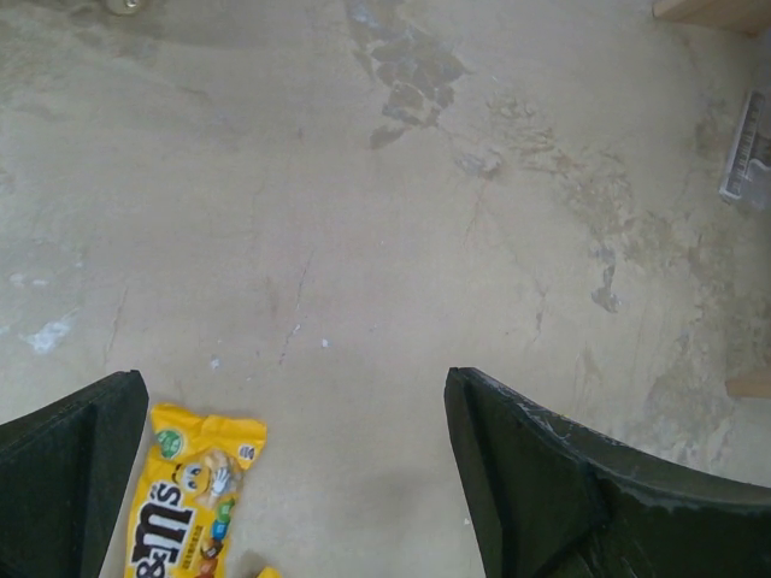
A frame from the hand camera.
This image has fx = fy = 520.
[request] How far sideways must you move the gripper to be aligned with the yellow packet located at (207,448)? Reply in plain English.
[reply] Taken left-right from the claw, the yellow packet located at (207,448) is located 53 millimetres left.
[request] Along the approach vector, what's the offset from the TCP to the yellow packet located at (207,448)? Reply in plain English.
[reply] Along the tool axis, the yellow packet located at (207,448) sits beyond the tool tip by 42 millimetres.
